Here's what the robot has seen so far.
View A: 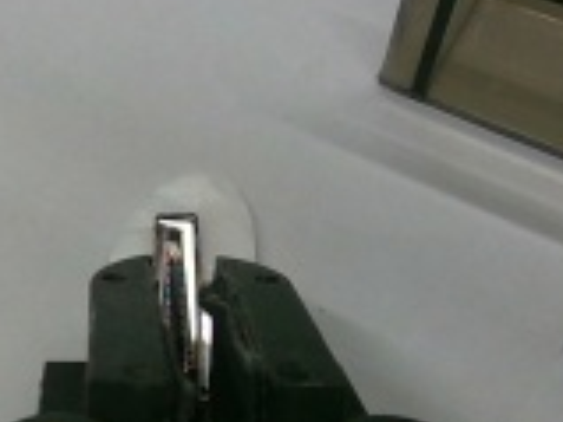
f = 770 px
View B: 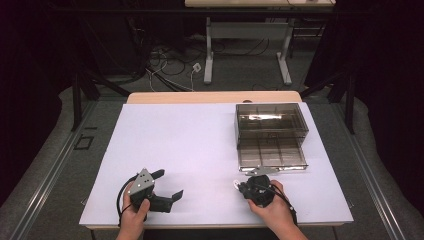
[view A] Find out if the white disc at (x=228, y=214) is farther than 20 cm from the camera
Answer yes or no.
No

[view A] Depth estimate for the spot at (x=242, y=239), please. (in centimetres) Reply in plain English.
It's 12.7 cm away.

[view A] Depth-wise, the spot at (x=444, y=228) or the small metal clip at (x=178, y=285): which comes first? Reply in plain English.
Looks like the small metal clip at (x=178, y=285).

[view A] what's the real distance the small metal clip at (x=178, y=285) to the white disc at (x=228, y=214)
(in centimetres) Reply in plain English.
~3.3 cm

